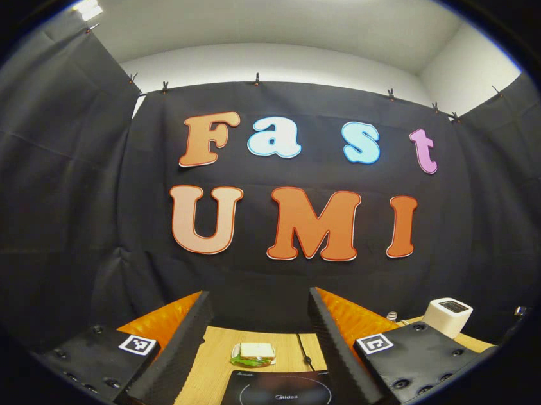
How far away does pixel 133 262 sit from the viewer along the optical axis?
0.697m

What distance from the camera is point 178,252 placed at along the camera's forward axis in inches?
29.96

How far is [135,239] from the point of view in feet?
2.398

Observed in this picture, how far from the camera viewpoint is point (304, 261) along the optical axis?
745 millimetres

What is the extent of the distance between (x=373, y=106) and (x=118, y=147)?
1.255 m

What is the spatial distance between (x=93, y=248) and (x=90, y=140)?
490 millimetres

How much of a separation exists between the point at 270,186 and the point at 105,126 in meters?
0.794

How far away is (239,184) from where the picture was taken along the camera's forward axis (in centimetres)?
76.0

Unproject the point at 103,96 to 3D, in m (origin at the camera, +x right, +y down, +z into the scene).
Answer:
(-0.746, -0.550, 0.566)

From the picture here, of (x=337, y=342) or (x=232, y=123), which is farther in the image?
(x=232, y=123)

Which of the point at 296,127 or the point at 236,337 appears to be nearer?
the point at 236,337

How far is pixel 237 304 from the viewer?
2.431ft

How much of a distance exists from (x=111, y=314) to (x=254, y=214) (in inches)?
29.90

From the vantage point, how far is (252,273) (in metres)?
0.745

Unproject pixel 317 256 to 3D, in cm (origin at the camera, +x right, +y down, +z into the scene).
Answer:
(18.3, 23.4, 74.4)

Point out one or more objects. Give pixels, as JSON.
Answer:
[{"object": "sandwich", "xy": [253, 354]}]

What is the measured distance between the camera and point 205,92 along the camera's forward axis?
0.877m
